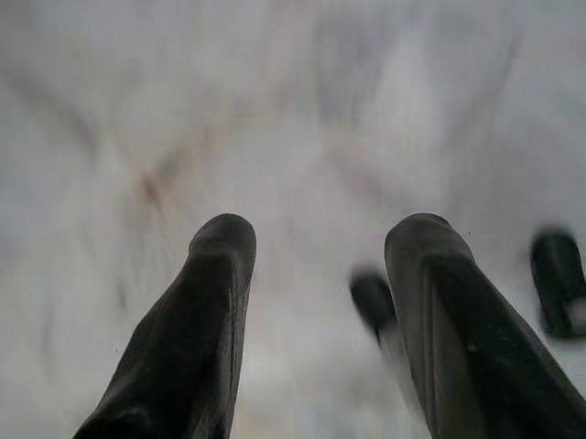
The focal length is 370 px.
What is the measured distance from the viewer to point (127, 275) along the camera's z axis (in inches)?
28.41

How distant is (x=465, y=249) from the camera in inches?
3.14

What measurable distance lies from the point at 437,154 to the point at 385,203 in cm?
12.1

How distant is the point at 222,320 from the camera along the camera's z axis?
2.44 inches

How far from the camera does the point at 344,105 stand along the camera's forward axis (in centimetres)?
65.1

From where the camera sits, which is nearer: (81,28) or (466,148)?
(466,148)

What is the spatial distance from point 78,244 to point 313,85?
587 mm

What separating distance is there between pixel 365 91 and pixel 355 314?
0.393 metres

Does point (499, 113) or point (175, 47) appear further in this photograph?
point (175, 47)

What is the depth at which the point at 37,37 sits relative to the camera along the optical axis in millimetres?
819

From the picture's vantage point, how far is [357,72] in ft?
2.132

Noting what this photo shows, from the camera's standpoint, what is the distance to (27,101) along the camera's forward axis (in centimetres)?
82.1

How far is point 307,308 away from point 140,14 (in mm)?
717

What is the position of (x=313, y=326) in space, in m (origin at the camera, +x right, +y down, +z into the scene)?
(0.035, 0.191, 0.644)

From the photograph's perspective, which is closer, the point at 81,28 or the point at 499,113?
the point at 499,113

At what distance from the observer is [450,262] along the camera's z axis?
7.3 cm

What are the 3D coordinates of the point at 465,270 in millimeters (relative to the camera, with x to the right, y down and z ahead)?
(34, 10, 72)

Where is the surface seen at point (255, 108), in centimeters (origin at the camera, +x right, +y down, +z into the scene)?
(-7.1, -20.6, 68.1)

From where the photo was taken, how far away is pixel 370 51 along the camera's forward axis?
2.128ft

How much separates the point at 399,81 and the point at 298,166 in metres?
0.232

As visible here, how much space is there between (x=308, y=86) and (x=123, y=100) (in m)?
0.413
